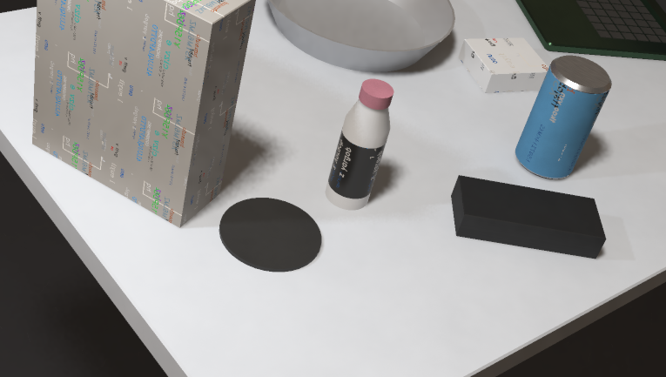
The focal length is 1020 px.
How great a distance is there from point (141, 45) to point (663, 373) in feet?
5.14

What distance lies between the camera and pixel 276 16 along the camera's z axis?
119.2cm

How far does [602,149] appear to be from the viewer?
46.21 inches

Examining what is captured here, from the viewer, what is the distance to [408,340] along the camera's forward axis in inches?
34.67

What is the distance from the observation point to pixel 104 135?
2.998ft

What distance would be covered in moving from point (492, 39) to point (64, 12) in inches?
22.76

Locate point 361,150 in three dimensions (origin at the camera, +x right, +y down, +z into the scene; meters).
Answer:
(0.027, -0.036, 0.949)

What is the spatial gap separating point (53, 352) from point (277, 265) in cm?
100.7

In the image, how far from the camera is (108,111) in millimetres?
896

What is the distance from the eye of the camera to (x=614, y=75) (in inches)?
51.62

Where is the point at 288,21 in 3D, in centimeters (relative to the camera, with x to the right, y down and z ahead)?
(-5.0, -19.0, 116.2)

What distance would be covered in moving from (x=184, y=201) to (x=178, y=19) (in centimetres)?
17.7

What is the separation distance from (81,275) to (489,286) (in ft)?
3.83

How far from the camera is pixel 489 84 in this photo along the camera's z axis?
1205 mm

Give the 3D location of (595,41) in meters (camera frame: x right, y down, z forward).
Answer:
(0.347, -0.194, 1.345)

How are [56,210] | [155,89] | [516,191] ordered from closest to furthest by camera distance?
[155,89], [56,210], [516,191]

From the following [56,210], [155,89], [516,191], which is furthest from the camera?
[516,191]

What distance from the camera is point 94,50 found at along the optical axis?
34.14 inches

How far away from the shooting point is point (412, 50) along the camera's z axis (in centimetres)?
116.3

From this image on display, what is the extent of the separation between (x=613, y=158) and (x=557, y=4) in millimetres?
323

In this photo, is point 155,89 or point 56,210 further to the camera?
point 56,210
